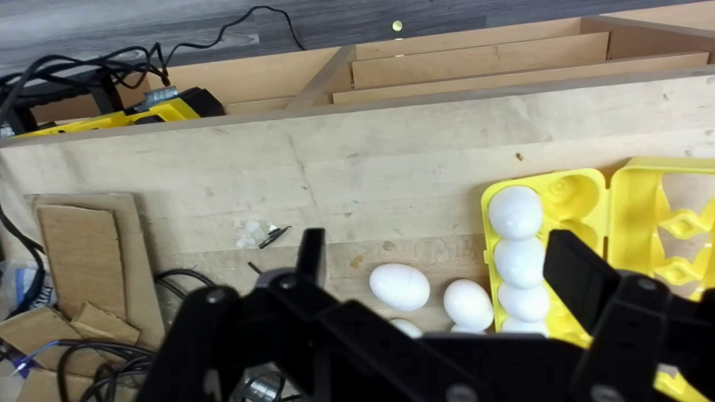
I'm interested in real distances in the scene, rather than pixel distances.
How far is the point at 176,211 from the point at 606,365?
1.382 feet

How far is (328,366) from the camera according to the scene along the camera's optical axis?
0.318 feet

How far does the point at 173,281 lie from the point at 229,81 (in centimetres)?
86.0

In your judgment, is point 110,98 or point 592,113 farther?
point 110,98

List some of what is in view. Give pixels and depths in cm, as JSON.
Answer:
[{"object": "open yellow tray", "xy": [578, 196], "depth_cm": 36.9}, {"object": "light wooden table", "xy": [363, 156], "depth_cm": 38.2}]

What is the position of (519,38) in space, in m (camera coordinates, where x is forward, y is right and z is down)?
(1.045, 0.406, -0.418)

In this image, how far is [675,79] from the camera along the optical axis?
331 mm

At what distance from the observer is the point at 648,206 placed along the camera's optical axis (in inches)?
14.40

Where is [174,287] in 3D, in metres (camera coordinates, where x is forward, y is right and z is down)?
(0.455, -0.205, 0.094)

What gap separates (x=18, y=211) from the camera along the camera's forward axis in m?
0.44

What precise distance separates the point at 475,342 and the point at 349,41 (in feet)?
4.05

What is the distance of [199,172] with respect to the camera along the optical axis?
402mm

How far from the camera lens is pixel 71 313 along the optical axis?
1.488ft

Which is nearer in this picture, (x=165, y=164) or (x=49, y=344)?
(x=165, y=164)

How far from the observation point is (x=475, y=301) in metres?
0.41

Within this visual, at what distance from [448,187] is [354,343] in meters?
0.32

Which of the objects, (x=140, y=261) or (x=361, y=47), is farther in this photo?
(x=361, y=47)

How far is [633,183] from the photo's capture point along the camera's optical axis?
0.36m
